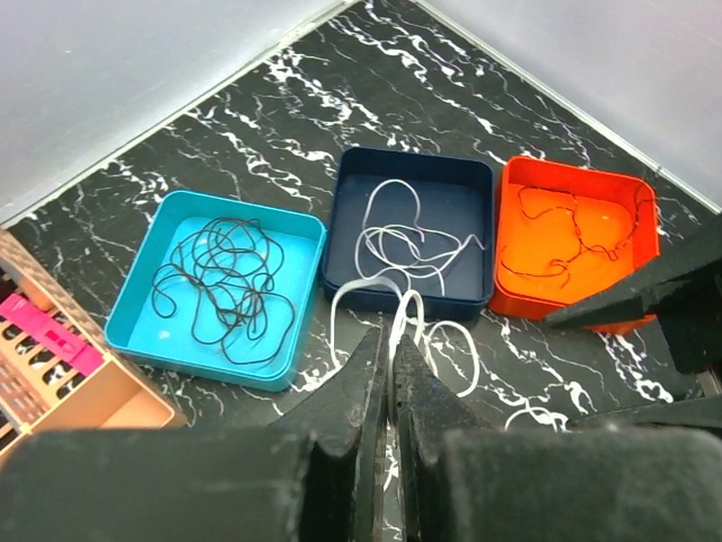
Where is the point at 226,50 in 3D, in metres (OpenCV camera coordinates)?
(-0.184, -0.304, 0.686)

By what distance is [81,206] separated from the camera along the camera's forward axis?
61.0 cm

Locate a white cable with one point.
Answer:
[415,305]

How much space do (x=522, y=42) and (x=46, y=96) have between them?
0.63 metres

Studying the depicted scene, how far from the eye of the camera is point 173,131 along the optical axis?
659mm

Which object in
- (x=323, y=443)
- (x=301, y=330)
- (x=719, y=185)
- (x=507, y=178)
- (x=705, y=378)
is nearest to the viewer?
(x=323, y=443)

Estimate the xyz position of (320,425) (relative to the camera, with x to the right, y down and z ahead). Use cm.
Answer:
(-0.6, 2.4, 7.6)

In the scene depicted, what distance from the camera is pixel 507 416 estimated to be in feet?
1.67

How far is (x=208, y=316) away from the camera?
0.55 metres

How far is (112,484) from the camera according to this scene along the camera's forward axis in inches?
1.27

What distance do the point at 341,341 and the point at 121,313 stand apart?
22.5cm

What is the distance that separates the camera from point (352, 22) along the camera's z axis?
0.75m

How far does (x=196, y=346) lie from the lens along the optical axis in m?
0.53

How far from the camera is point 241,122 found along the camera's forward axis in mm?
668

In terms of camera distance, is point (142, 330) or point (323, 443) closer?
point (323, 443)

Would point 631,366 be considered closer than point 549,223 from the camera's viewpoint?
Yes

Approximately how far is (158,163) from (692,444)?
2.244ft

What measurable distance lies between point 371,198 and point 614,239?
0.31m
